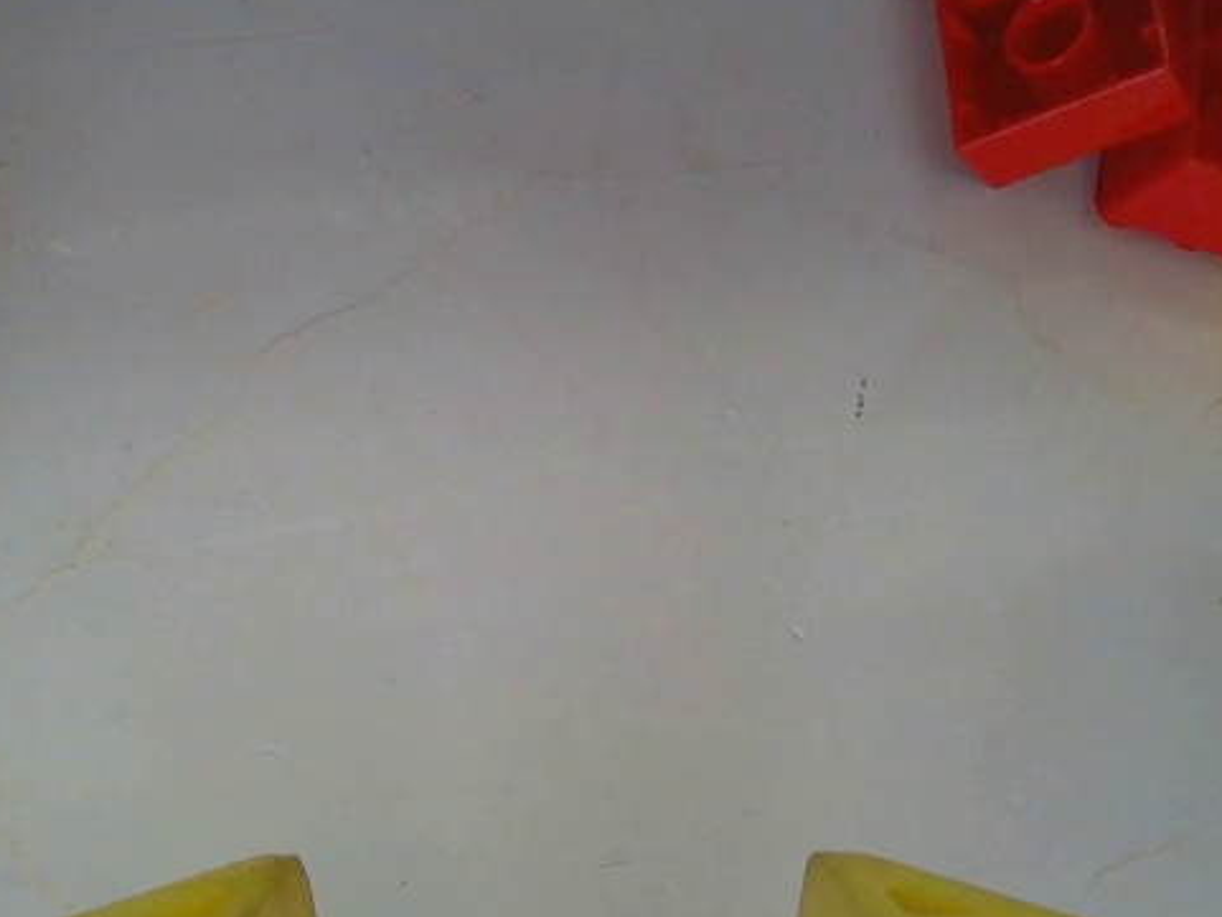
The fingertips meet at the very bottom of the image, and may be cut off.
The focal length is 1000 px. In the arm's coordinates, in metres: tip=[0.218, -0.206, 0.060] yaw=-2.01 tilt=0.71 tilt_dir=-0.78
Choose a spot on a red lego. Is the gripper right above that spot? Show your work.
Red lego: pixel (1065, 39)
Where the gripper would land: (466, 859)
Offset right in the picture ≈ 0.091 m
Offset up in the picture ≈ 0.126 m
Picture right, in the arm's axes = (cos(yaw), sin(yaw)) = (cos(-2.01), sin(-2.01)) = (-0.425, -0.905)
Picture up, in the arm's axes = (-sin(yaw), cos(yaw)) = (0.905, -0.425)
Move = offset right × picture right + offset up × picture up = 0.091 × (-0.425, -0.905) + 0.126 × (0.905, -0.425) = (0.075, -0.136) m
New position = tip + move = (0.218, -0.206) + (0.075, -0.136) = (0.293, -0.342) m
Distance to move = √(0.075² + (-0.136)²) = 0.155 m
Lined up (within 0.02 m)? 0.155 ≥ 0.02, so no
